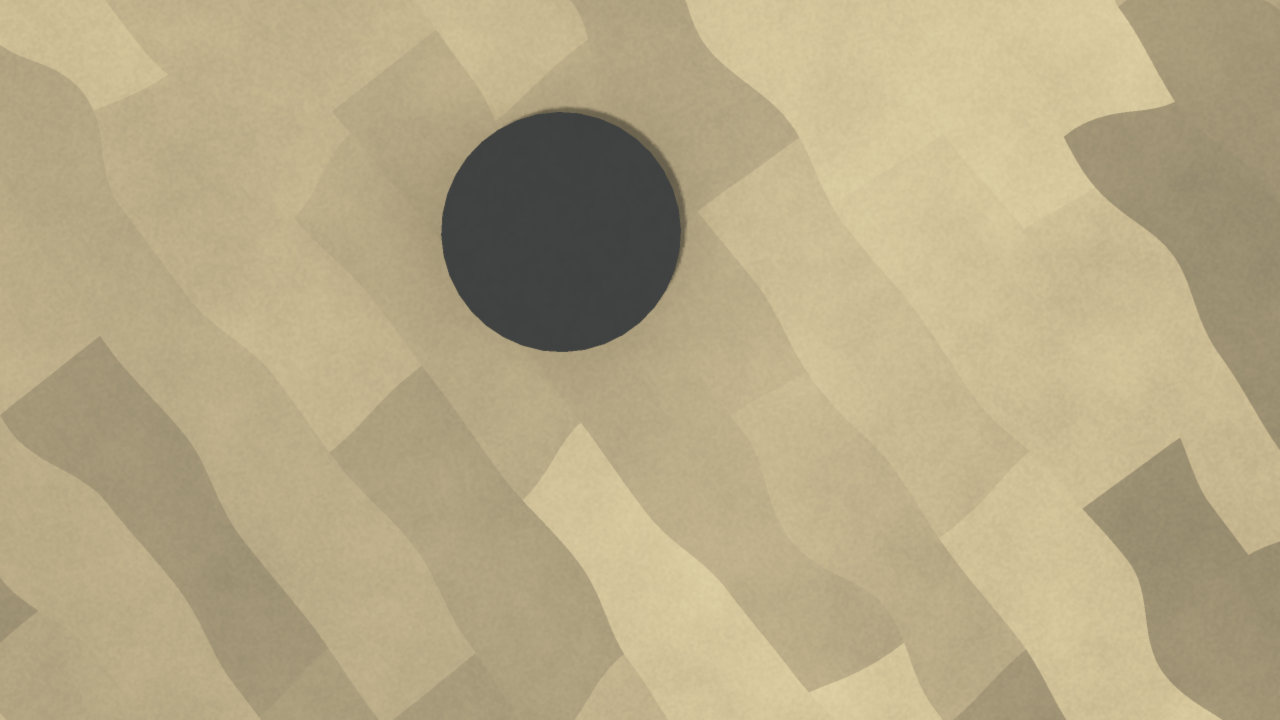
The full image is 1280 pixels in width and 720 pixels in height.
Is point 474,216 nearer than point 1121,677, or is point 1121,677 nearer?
point 474,216

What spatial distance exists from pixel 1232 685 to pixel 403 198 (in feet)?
0.540

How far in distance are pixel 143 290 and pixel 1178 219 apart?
0.577 feet

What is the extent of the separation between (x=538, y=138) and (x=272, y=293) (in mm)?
56

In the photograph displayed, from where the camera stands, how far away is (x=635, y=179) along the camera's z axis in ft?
1.184

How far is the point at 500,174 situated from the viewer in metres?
0.361

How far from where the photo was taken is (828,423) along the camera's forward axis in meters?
0.382

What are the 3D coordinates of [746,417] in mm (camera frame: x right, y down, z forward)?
(18, 10, 382)

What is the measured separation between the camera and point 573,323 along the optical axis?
0.363 m

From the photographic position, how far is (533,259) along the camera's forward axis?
362mm

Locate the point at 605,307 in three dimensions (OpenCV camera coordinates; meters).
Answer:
(-0.006, -0.009, 0.362)

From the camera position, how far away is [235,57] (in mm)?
378

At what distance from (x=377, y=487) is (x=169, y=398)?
0.126 feet

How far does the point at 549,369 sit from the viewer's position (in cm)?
38.1

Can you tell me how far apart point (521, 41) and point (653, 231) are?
1.68 inches

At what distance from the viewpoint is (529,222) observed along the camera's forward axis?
1.186 ft

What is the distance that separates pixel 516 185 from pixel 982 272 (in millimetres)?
81

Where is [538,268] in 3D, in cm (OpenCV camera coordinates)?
(-1.6, -1.5, 36.2)

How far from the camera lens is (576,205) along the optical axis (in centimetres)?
36.1
